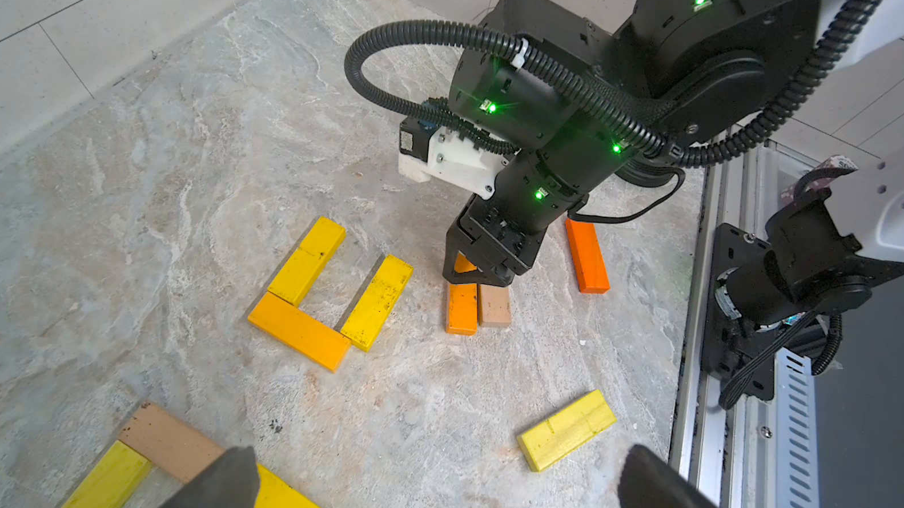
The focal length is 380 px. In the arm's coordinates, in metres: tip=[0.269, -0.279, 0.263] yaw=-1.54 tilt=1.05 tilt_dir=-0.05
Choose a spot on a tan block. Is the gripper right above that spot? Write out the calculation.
Tan block: at (495, 305)
Where the gripper would land: (393, 489)
Gap right in the image ~ 0.092 m
Gap up in the image ~ 0.145 m
Image right, in the arm's axes = (cos(yaw), sin(yaw)) = (cos(-1.54), sin(-1.54)) = (0.031, -1.000)
Image up, in the arm's axes = (-sin(yaw), cos(yaw)) = (1.000, 0.031)
Move = gap right * image right + gap up * image up = 0.092 * (0.031, -1.000) + 0.145 * (1.000, 0.031) = (0.148, -0.088) m
Target = tip + move = (0.269, -0.279) + (0.148, -0.088) = (0.417, -0.367) m
Distance to move = sqrt(0.148**2 + (-0.088)**2) = 0.172 m
Lined up (within 0.02 m)? 0.172 >= 0.02, so no
